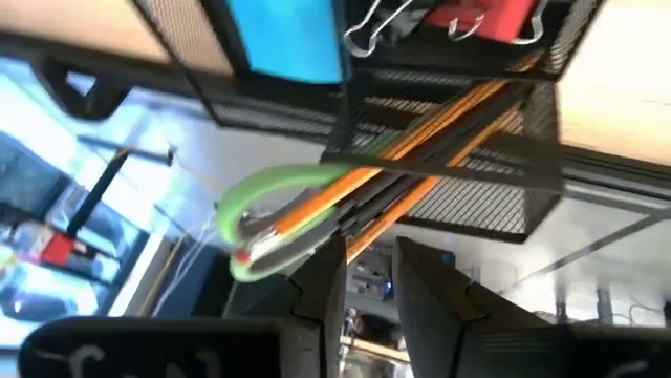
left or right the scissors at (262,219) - Left.
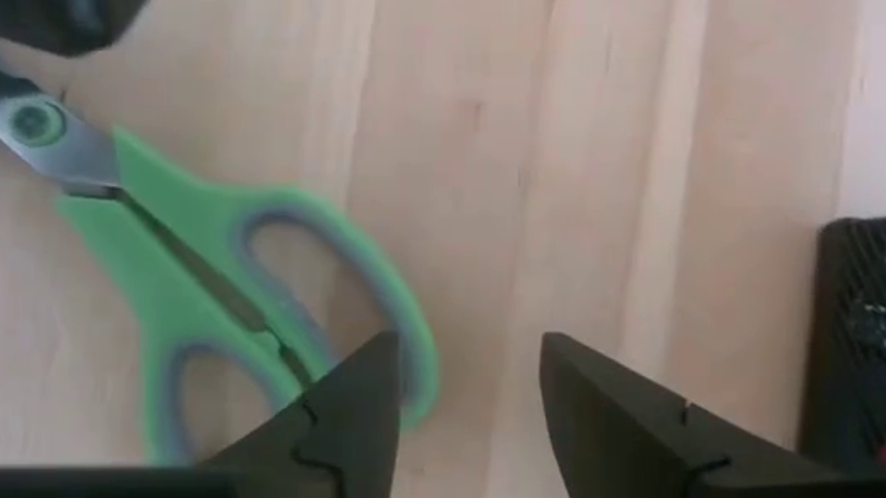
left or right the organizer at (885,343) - Right.
